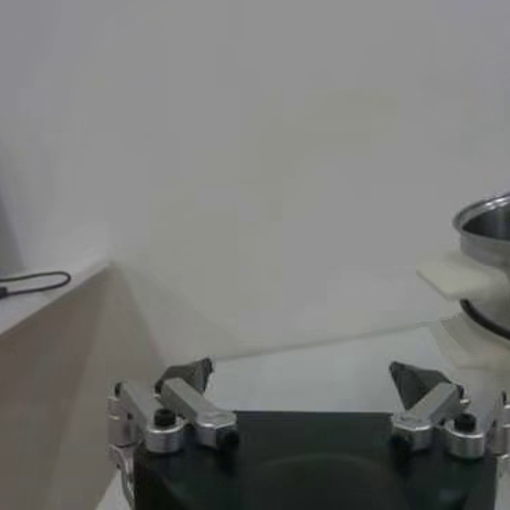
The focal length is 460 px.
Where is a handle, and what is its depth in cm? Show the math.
Position in the image: (463, 279)
Edge pixels: (420, 276), (506, 276)
Size in the image = 506 - 420 = 86 px
Actual size ~ 6.5 cm
Depth = focal length * actual size / size in the image = 460 * 6.5 / 86 = 34.8 cm
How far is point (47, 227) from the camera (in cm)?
73.5
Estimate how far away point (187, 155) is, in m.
0.69
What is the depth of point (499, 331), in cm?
34.7
